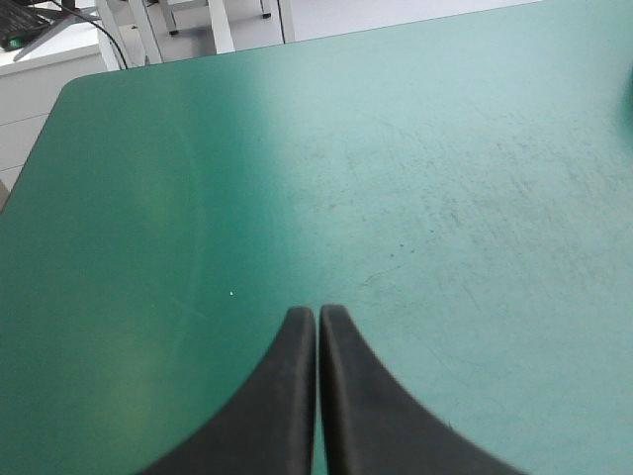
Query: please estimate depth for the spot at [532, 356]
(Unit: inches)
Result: 12.4 inches
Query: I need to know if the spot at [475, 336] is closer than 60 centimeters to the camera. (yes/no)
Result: yes
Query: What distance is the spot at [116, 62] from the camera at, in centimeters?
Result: 118.2 centimeters
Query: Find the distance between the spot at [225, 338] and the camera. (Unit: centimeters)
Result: 34.4 centimeters
